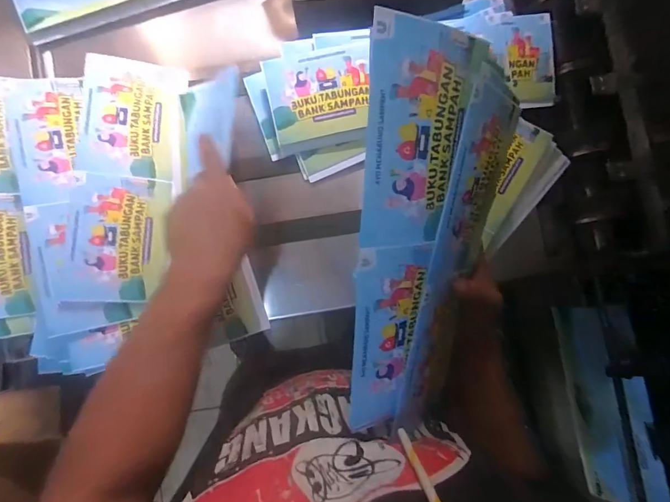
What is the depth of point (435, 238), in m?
0.304
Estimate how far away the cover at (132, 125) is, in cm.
48.7
